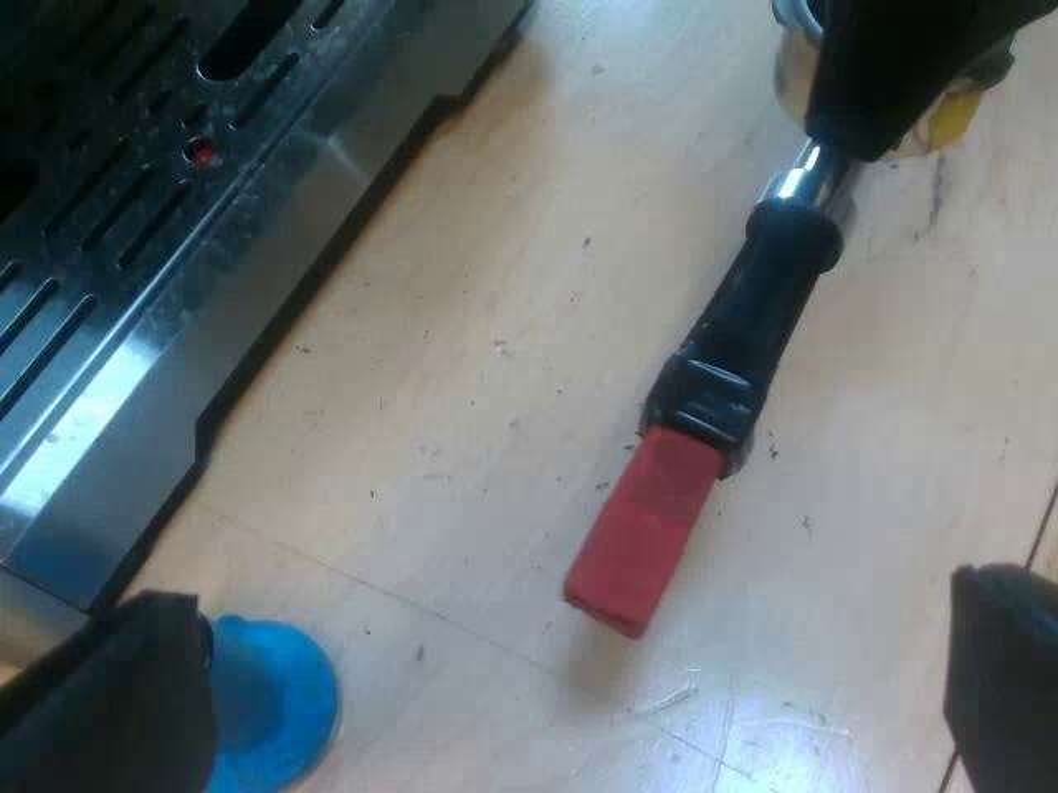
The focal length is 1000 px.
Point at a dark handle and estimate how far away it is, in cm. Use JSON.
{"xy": [711, 389], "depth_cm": 23.4}
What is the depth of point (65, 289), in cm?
31.0
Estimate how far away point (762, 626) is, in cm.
30.1
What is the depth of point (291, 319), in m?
0.37
